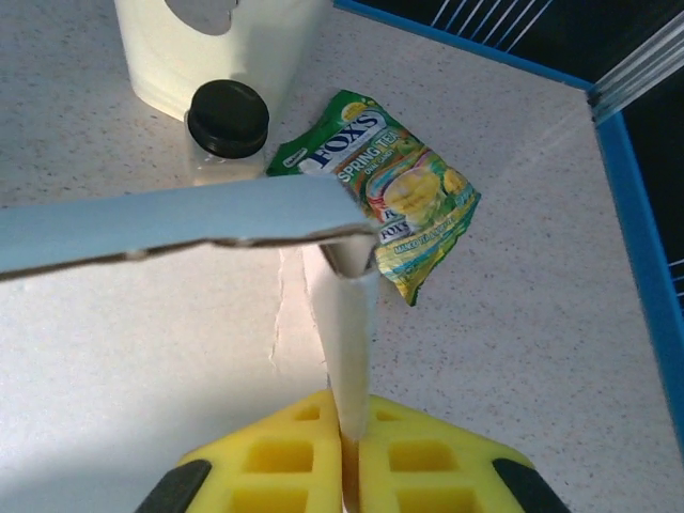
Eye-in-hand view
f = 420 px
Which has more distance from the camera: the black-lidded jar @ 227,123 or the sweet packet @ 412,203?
the sweet packet
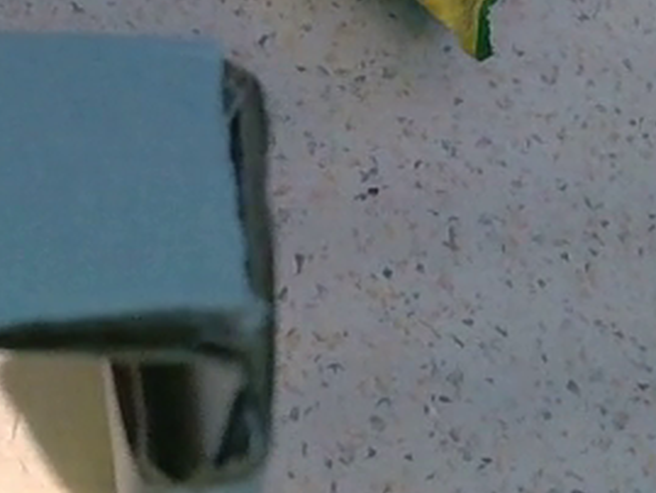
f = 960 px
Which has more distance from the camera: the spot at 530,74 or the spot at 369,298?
the spot at 530,74
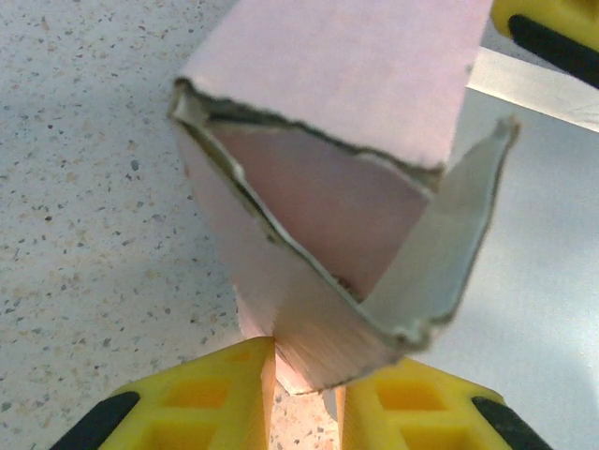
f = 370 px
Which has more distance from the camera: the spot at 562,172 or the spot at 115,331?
the spot at 562,172
